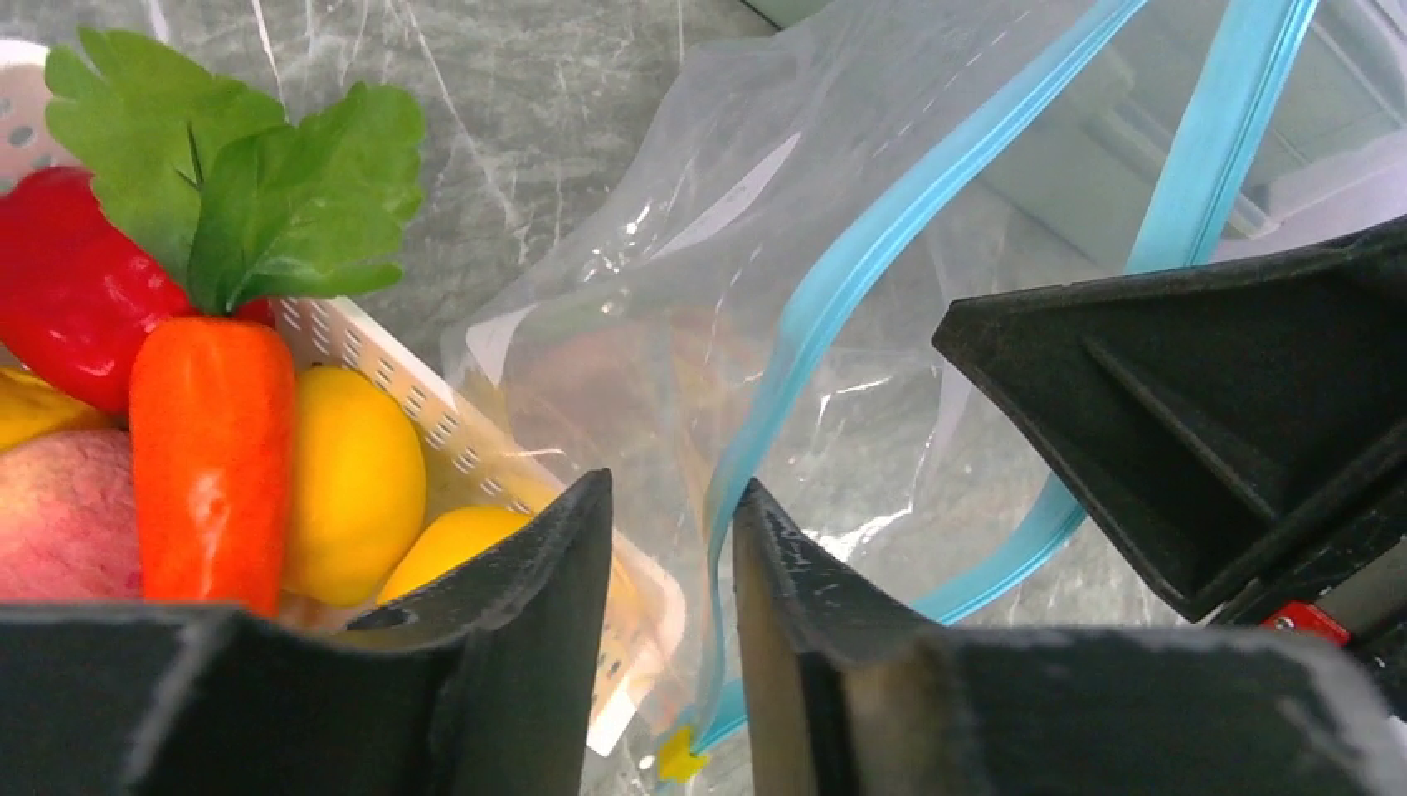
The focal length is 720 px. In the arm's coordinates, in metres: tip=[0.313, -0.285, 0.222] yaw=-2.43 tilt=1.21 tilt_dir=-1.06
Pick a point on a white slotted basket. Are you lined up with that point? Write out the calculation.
White slotted basket: at (485, 473)
Going straight down, the gripper lands at: (483, 547)
Offset right in the picture ≈ -0.010 m
Offset up in the picture ≈ 0.026 m
Picture right, in the arm's axes = (cos(yaw), sin(yaw)) = (cos(-2.43), sin(-2.43)) = (-0.757, -0.653)
Picture up, in the arm's axes = (-sin(yaw), cos(yaw)) = (0.653, -0.757)
Move = offset right · picture right + offset up · picture up = -0.010 · (-0.757, -0.653) + 0.026 · (0.653, -0.757) = (0.025, -0.013) m
Goal = tip + move = (0.313, -0.285) + (0.025, -0.013) = (0.338, -0.298) m
Length of the move = √(0.025² + (-0.013)²) = 0.028 m
Lined up (within 0.02 m)? 0.028 ≥ 0.02, so no
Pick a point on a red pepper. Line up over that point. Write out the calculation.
Red pepper: at (90, 294)
Going straight down, the gripper lands at: (483, 547)
Offset right in the picture ≈ -0.140 m
Offset up in the picture ≈ 0.067 m
Picture right, in the arm's axes = (cos(yaw), sin(yaw)) = (cos(-2.43), sin(-2.43)) = (-0.757, -0.653)
Picture up, in the arm's axes = (-sin(yaw), cos(yaw)) = (0.653, -0.757)
Move = offset right · picture right + offset up · picture up = -0.140 · (-0.757, -0.653) + 0.067 · (0.653, -0.757) = (0.150, 0.041) m
Goal = tip + move = (0.313, -0.285) + (0.150, 0.041) = (0.463, -0.244) m
Length of the move = √(0.150² + 0.041²) = 0.156 m
Already lined up (within 0.02 m)? 0.156 ≥ 0.02, so no
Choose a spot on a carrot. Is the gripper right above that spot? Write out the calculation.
Carrot: at (213, 368)
Going straight down, the gripper lands at: (483, 547)
Offset right in the picture ≈ -0.101 m
Offset up in the picture ≈ 0.042 m
Picture right, in the arm's axes = (cos(yaw), sin(yaw)) = (cos(-2.43), sin(-2.43)) = (-0.757, -0.653)
Picture up, in the arm's axes = (-sin(yaw), cos(yaw)) = (0.653, -0.757)
Move = offset right · picture right + offset up · picture up = -0.101 · (-0.757, -0.653) + 0.042 · (0.653, -0.757) = (0.104, 0.034) m
Goal = tip + move = (0.313, -0.285) + (0.104, 0.034) = (0.417, -0.251) m
Length of the move = √(0.104² + 0.034²) = 0.109 m
Lined up (within 0.02 m)? 0.109 ≥ 0.02, so no
